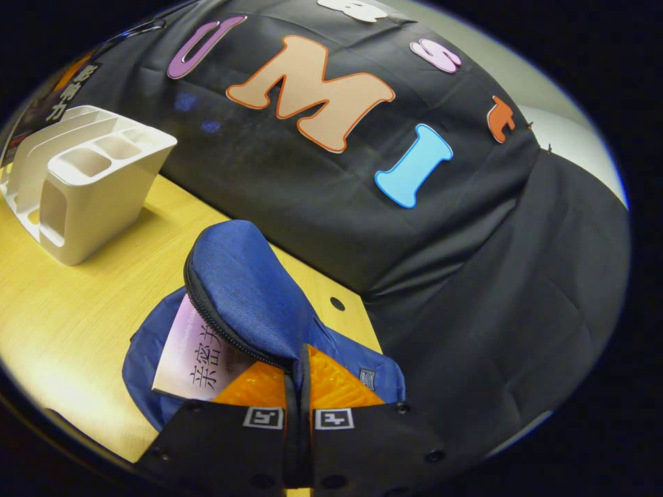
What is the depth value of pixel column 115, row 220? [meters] Approx. 0.210 meters.
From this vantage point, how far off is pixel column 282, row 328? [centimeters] Approx. 12.0 centimeters.
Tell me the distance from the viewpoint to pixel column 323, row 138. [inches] Approx. 19.7 inches.
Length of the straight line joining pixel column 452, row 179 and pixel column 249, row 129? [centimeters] Approx. 62.3 centimeters.
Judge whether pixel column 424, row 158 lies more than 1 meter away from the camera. No.
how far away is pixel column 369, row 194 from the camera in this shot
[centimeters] Approx. 59.9 centimeters.
